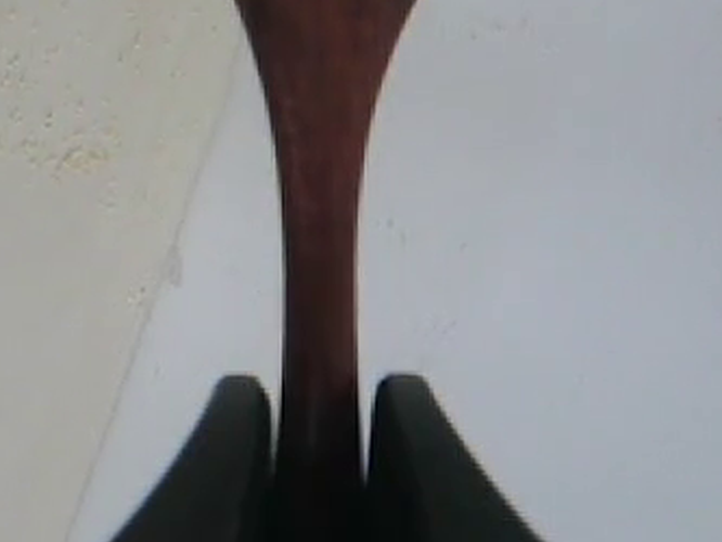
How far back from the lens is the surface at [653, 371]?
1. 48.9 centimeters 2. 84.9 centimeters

1

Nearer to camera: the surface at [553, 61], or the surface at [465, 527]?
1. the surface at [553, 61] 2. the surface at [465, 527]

2

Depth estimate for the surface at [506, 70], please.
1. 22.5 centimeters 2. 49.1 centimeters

2

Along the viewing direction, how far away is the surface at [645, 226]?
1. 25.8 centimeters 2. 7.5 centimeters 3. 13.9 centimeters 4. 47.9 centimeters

4

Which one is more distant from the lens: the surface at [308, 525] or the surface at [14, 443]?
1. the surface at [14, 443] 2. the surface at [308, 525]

1

